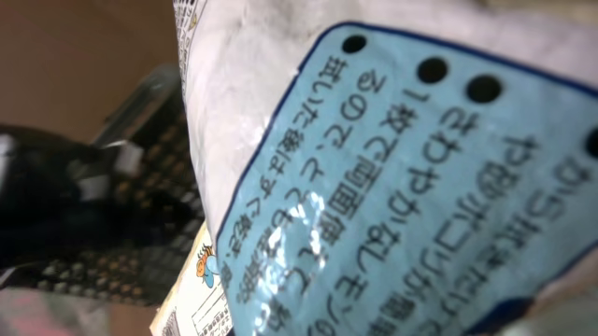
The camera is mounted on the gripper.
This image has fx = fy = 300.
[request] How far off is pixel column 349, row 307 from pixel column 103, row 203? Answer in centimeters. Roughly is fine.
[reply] Looks like 34 centimeters.
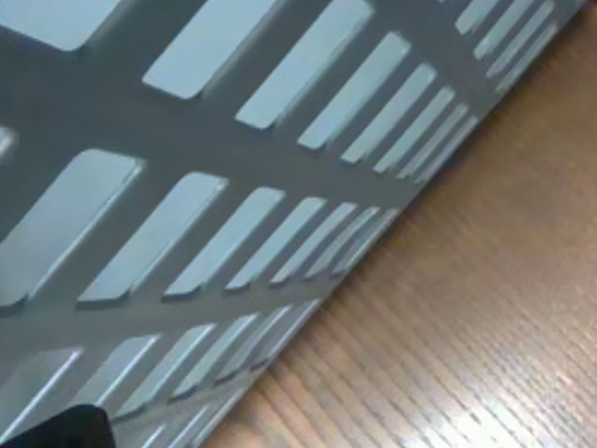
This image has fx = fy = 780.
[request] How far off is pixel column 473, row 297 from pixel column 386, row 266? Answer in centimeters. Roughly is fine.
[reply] Looks like 3 centimeters.
